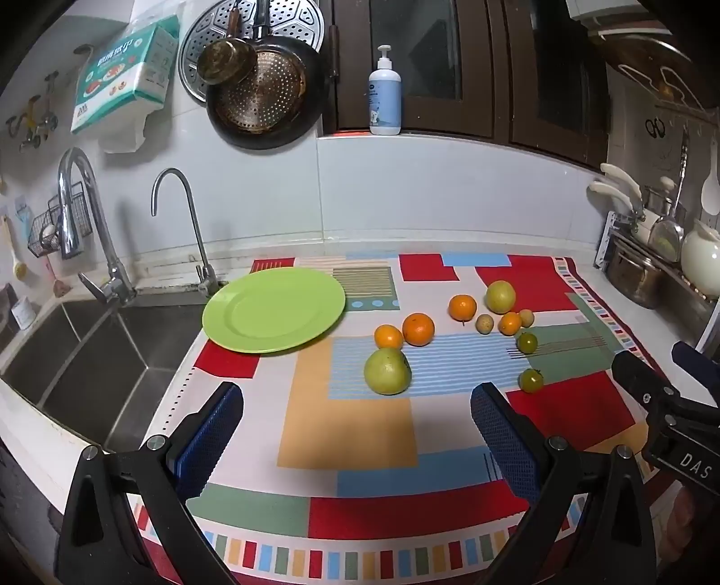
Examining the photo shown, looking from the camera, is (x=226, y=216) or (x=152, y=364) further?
(x=152, y=364)

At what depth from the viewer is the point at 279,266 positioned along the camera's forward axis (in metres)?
0.516

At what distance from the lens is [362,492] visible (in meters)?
0.193

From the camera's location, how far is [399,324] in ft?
1.248

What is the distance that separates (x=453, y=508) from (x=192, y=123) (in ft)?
2.271

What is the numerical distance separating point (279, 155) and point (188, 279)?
12.89 inches

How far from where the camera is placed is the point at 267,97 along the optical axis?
1.115 ft

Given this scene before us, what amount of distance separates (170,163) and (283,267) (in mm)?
347

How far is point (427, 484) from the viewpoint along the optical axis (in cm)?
19.4

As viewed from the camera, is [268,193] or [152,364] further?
[152,364]

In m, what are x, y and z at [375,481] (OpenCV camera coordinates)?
(0.015, 0.149, 0.201)

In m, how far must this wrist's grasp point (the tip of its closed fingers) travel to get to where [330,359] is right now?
0.200

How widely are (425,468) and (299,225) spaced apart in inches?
18.51

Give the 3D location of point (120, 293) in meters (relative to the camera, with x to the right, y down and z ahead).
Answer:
(-0.556, -0.030, 0.472)

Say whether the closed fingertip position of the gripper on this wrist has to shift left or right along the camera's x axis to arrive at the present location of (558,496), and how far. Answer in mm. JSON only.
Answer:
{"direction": "right", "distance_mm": 49}

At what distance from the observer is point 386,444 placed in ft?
0.757

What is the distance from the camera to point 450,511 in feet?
0.559

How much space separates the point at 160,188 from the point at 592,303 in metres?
0.931

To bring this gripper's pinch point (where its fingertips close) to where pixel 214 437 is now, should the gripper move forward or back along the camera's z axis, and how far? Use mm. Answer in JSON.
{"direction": "back", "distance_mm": 52}

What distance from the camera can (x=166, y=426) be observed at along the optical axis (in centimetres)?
22.0

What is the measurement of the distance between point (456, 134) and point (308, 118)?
0.307m

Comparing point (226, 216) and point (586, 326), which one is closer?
point (586, 326)

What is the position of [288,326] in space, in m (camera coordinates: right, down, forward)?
(-0.095, 0.028, 0.375)

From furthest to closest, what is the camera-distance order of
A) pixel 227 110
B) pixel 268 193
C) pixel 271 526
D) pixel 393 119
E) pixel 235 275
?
1. pixel 235 275
2. pixel 268 193
3. pixel 393 119
4. pixel 227 110
5. pixel 271 526

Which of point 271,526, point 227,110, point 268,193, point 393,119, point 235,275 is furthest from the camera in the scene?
point 235,275

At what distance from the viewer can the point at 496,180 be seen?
1.520ft

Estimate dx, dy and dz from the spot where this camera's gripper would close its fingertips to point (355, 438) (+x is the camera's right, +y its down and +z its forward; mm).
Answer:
(-1, 89, 107)
